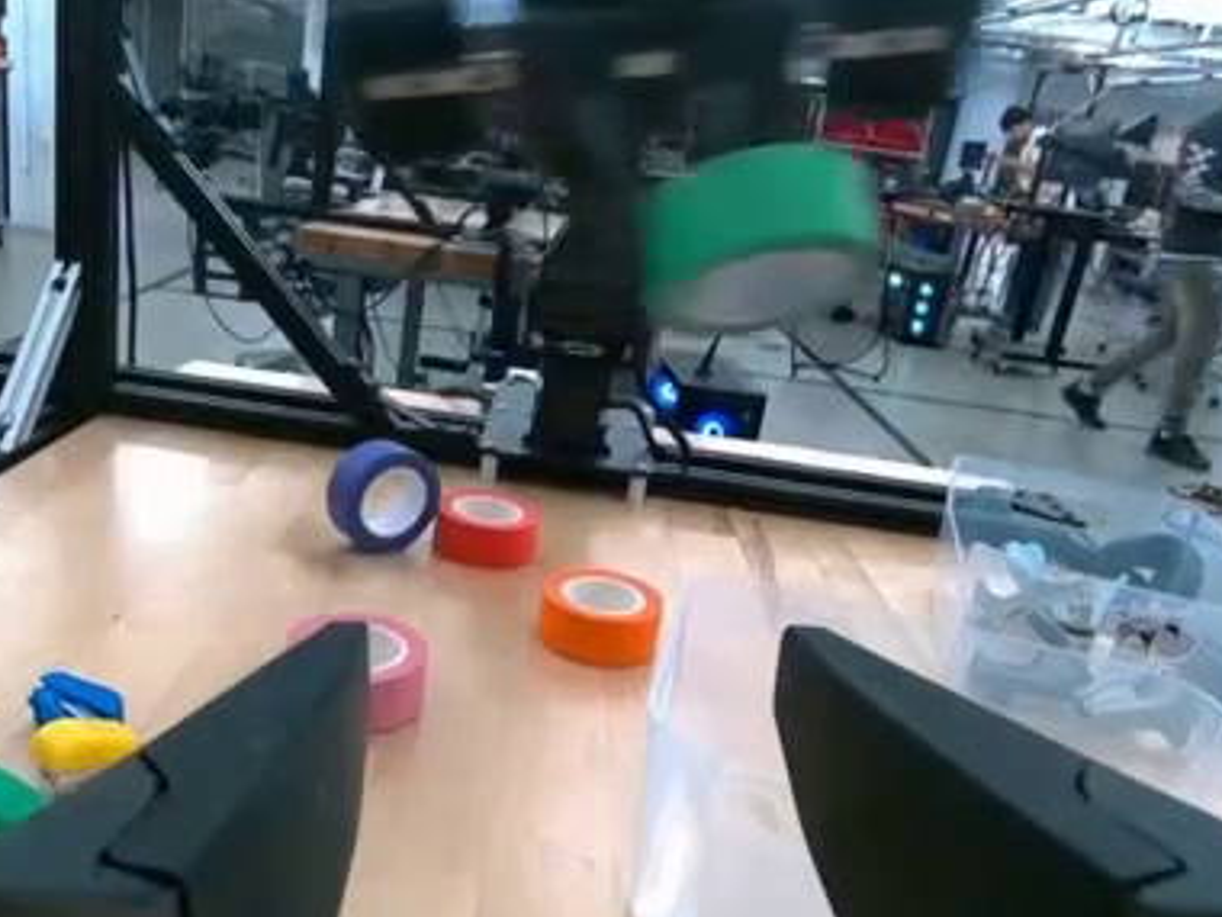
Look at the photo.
the blue tape roll at (x=381, y=526) width estimate: 61 mm.
